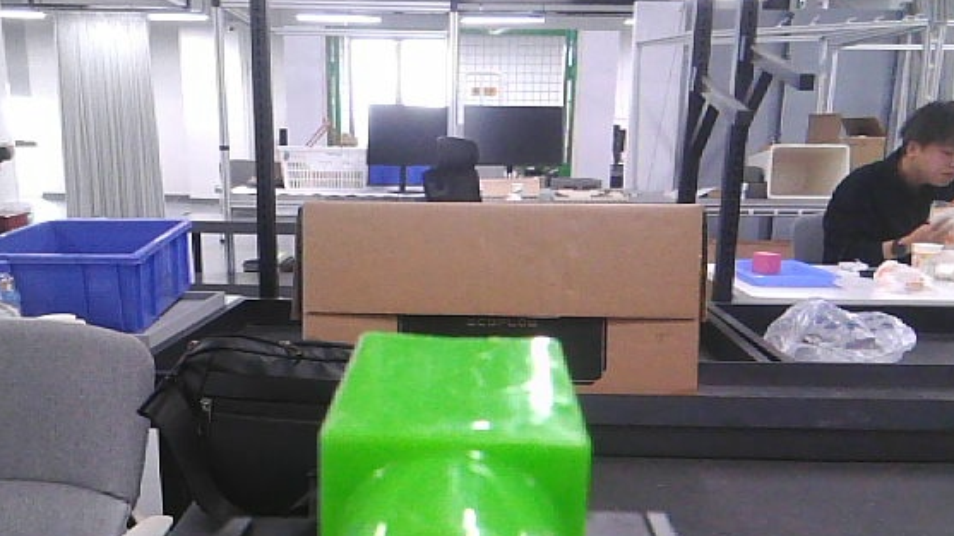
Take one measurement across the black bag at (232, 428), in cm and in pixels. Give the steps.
Physical span ~ 17.4 cm
Edges: (210, 513), (258, 336)
Span in the image = sqrt((258 - 210)**2 + (513 - 336)**2) = 183 px
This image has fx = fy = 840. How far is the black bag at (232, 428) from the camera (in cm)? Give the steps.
Depth = focal length * physical span / span in the image = 840 * 17.4 / 183 = 79.9 cm
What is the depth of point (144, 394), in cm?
119.8
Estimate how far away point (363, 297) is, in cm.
94.3
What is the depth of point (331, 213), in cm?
94.4
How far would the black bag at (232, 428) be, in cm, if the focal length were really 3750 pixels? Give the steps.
Depth = focal length * physical span / span in the image = 3750 * 17.4 / 183 = 356.6 cm
